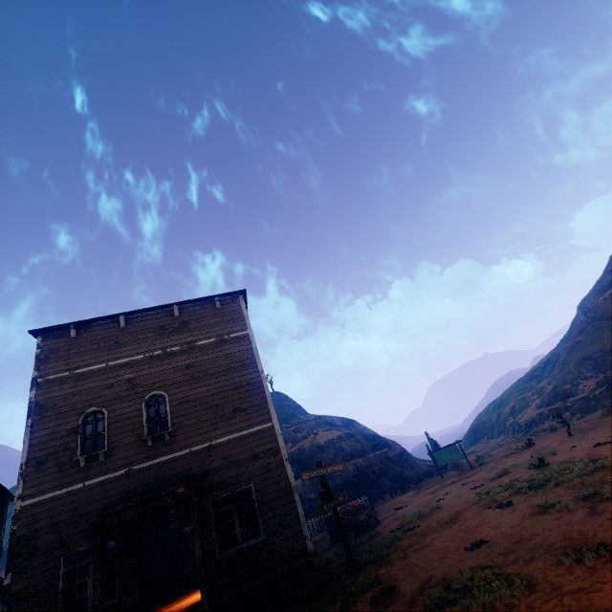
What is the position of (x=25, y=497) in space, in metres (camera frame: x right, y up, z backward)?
(-8.46, -5.78, -9.22)

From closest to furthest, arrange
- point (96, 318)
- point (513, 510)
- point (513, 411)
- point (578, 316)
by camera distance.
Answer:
point (513, 510) < point (96, 318) < point (513, 411) < point (578, 316)

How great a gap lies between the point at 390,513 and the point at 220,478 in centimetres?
1319

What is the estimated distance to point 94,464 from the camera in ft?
32.5

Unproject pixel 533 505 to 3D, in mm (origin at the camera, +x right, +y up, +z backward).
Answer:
(7149, -6276, -9633)

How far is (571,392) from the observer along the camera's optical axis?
34.0 metres

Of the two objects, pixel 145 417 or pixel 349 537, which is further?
pixel 349 537

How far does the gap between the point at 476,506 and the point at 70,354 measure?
55.4 ft

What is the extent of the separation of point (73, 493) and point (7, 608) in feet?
8.51

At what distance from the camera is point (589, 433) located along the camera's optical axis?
723 inches

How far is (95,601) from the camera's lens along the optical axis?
6.87 metres

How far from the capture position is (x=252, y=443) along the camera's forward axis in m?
10.8

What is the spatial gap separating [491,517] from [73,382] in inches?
601

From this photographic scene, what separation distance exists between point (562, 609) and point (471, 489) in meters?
13.3

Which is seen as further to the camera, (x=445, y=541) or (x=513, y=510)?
(x=513, y=510)

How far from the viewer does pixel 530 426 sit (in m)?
35.9

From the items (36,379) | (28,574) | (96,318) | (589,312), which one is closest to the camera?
(28,574)

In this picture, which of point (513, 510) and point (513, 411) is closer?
point (513, 510)

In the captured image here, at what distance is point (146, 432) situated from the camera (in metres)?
10.6

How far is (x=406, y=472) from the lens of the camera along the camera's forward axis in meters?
29.5

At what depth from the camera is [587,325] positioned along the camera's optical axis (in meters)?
37.0

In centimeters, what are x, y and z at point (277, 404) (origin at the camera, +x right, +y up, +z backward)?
(-505, -1772, -5478)

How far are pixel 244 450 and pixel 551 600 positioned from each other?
330 inches
